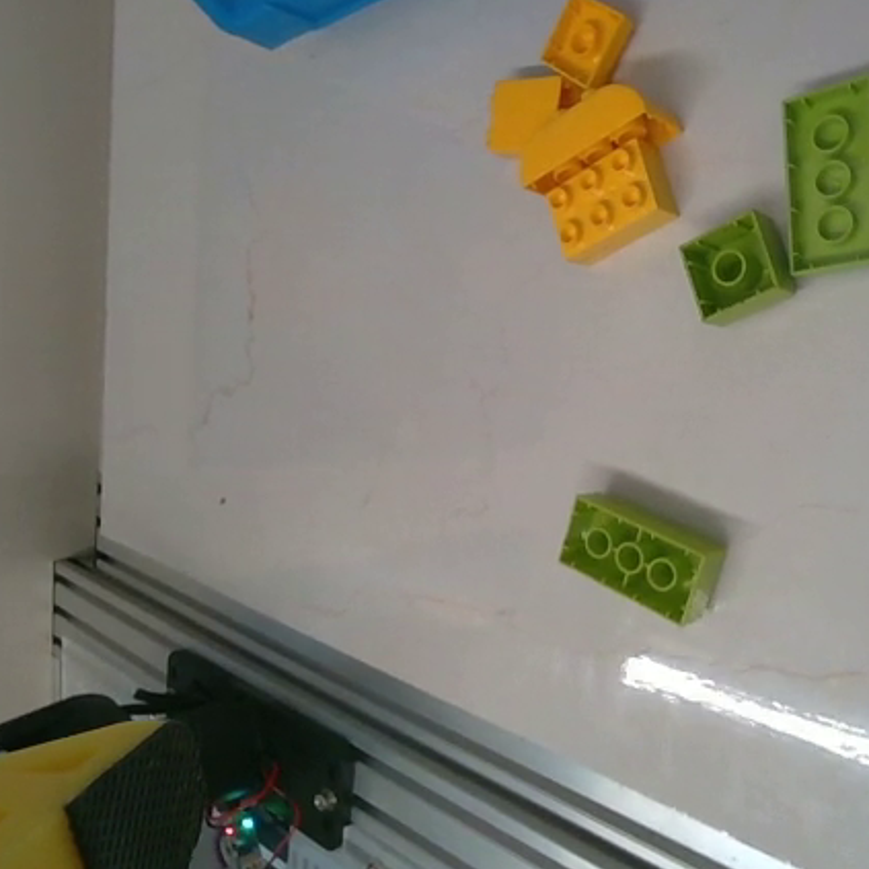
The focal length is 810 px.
[request] Which side should I shove the green lego @ (631, 551) from, right or left, so it slides out of the frame across the more distant side edge?
[reply] Right
[request] Taking the gripper as zero, is the green lego @ (631, 551)'s sideways error toward the camera's right or left?
[reply] Right
